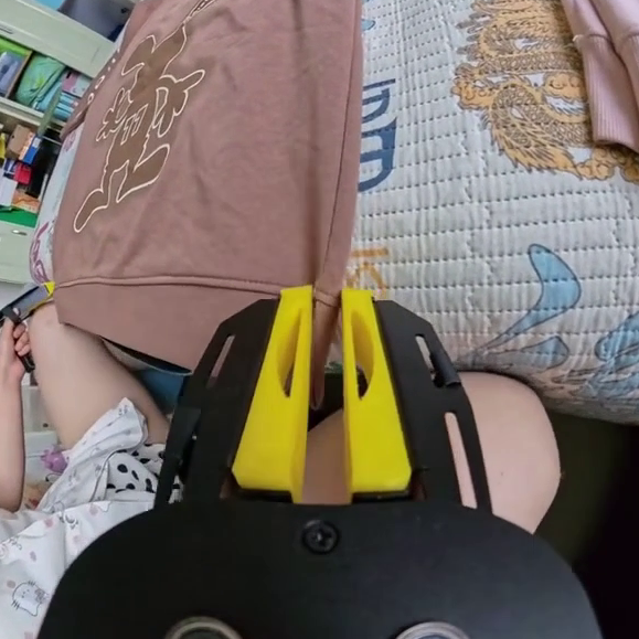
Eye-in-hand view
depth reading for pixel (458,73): 165 millimeters.
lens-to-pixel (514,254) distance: 155 millimeters.
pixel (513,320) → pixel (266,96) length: 260 millimeters.
